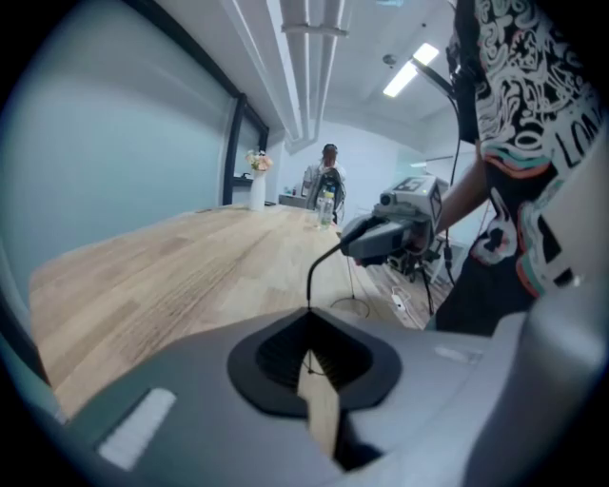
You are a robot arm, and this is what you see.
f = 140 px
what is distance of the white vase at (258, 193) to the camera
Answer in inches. 31.9 inches
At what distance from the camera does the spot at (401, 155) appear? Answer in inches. 116.7 inches
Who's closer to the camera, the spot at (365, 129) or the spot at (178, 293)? the spot at (178, 293)
